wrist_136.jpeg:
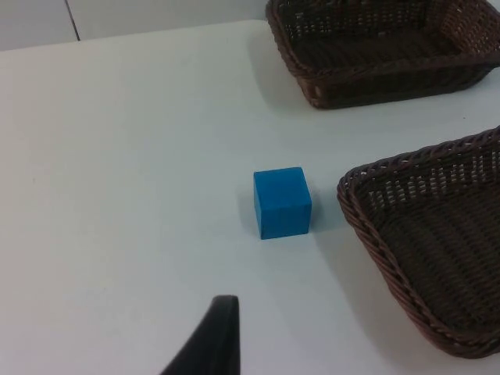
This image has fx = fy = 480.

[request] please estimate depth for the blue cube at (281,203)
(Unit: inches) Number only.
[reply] 17.6
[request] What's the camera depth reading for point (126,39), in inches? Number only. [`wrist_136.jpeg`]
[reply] 28.3
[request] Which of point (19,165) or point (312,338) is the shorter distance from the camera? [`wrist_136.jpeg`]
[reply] point (312,338)
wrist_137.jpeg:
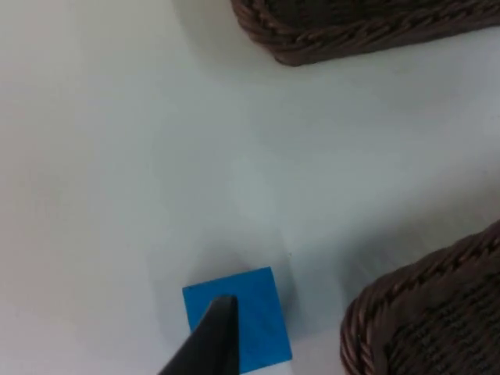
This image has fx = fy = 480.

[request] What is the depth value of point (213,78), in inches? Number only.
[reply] 13.1
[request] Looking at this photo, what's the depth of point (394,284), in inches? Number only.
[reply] 10.4
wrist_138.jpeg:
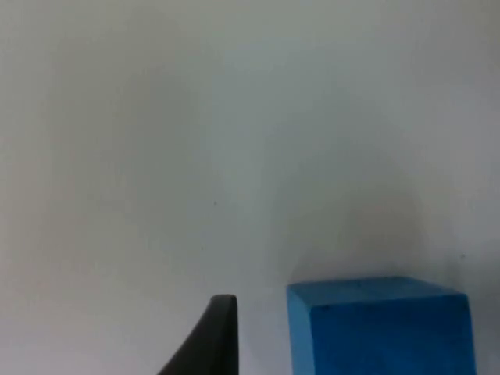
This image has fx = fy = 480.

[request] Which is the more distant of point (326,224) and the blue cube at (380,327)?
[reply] point (326,224)
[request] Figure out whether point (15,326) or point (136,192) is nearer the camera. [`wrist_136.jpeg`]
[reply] point (15,326)
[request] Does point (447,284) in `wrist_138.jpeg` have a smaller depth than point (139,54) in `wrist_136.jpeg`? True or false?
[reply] true
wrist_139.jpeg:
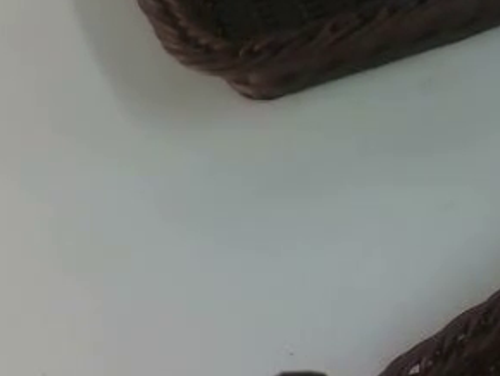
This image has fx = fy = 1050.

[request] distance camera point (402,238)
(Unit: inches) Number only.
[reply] 19.0
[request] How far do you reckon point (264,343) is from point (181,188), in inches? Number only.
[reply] 3.4
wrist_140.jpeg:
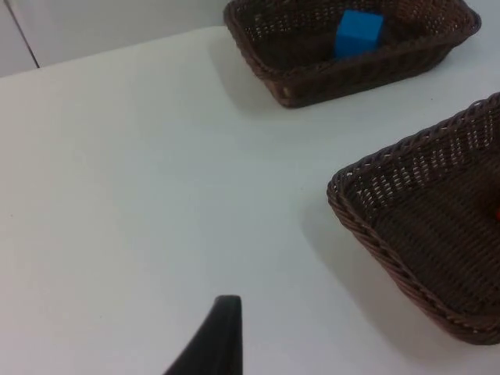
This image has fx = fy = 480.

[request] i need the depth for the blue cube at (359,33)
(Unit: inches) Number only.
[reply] 23.2
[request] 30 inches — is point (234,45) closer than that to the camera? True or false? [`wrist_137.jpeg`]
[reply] true
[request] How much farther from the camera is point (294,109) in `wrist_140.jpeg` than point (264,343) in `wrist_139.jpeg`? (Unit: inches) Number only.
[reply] 5.9
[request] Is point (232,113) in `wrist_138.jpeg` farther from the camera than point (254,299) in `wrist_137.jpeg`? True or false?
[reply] false
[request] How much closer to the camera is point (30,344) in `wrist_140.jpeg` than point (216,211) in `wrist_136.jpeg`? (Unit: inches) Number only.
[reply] 3.1
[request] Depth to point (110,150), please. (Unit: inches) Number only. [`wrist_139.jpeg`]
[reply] 20.2
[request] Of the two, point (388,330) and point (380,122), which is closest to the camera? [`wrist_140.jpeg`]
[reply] point (388,330)
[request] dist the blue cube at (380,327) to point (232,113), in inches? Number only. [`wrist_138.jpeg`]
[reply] 4.0
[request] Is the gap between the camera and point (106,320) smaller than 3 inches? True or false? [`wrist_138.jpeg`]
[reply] false
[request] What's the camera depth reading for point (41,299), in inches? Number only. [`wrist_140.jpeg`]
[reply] 17.9
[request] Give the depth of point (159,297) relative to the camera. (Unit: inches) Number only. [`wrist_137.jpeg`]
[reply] 11.6
